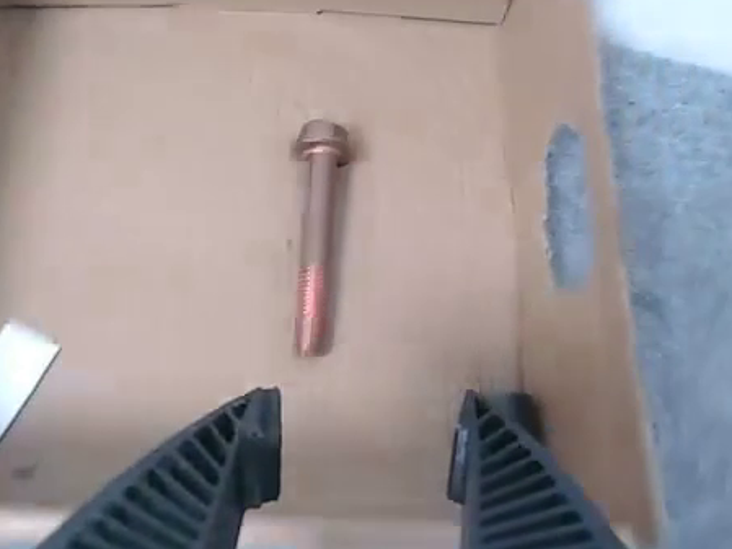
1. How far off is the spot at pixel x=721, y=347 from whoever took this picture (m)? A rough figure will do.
0.23 metres
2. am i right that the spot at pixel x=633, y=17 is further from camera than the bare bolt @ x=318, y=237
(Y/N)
Y
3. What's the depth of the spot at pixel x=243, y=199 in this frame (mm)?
232 millimetres
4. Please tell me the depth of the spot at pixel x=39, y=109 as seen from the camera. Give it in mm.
236 millimetres
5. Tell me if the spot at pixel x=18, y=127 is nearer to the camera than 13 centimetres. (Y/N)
N
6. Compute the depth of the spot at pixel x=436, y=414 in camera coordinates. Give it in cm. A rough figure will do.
22 centimetres
